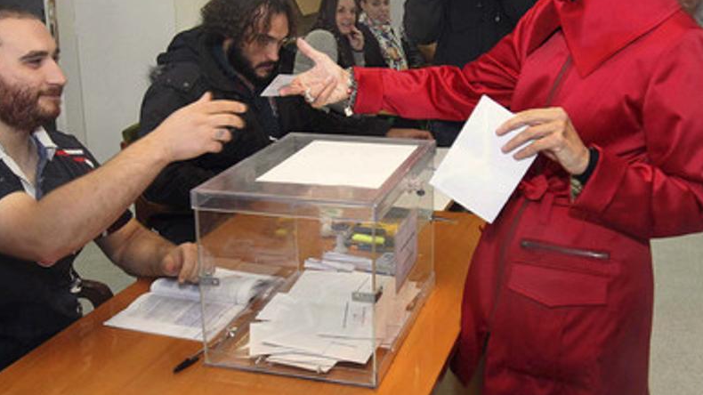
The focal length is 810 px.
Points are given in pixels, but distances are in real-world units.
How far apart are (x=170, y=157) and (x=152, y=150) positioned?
0.04 m

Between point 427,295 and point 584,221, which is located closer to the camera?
point 584,221

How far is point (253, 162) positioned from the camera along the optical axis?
60.7 inches

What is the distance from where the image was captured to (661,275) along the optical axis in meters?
3.93

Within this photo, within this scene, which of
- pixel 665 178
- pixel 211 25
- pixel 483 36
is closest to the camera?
pixel 665 178

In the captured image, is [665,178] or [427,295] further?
[427,295]

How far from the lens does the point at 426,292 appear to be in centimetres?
173

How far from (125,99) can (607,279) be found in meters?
4.08

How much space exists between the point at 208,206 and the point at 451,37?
1856mm

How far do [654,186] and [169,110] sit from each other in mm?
1379

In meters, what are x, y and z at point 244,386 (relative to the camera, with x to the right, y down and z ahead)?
(-0.18, 0.31, 1.35)

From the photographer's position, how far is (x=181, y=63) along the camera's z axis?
7.63 ft

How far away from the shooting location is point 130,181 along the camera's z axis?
58.7 inches

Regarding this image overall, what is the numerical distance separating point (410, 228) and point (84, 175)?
66 cm

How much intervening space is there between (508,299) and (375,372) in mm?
273

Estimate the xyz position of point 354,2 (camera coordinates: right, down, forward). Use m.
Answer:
(0.02, -1.17, 4.84)

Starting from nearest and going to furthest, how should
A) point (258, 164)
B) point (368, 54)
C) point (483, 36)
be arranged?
point (258, 164) → point (483, 36) → point (368, 54)

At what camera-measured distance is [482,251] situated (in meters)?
1.52

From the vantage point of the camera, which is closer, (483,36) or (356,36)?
(483,36)

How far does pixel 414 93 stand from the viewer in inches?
70.2

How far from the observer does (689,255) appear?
4.19 m

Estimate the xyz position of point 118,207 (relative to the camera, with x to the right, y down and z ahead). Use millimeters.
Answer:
(-437, 19, 1514)

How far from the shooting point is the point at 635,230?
4.39ft
